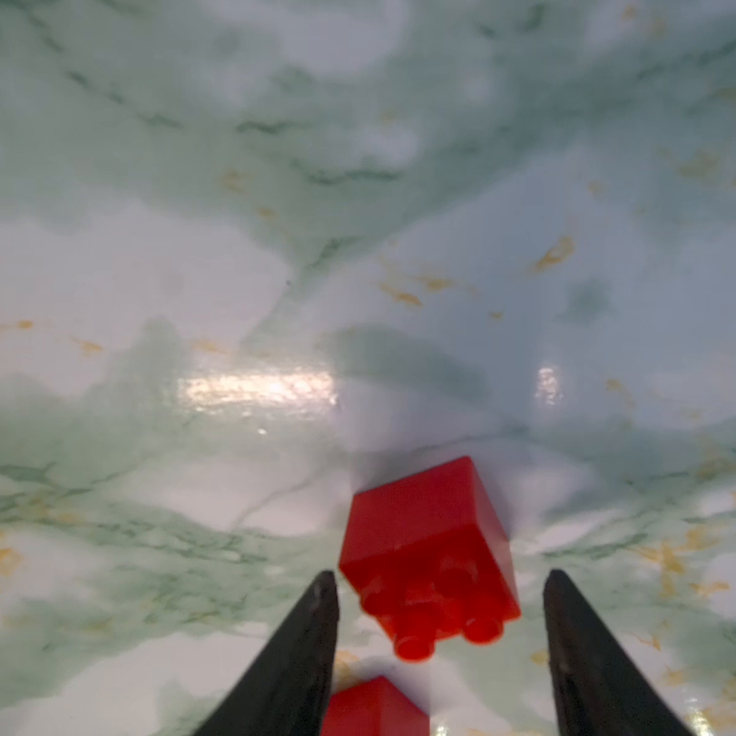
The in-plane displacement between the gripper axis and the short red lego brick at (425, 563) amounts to zero millimetres to the left and fifteen millimetres up.
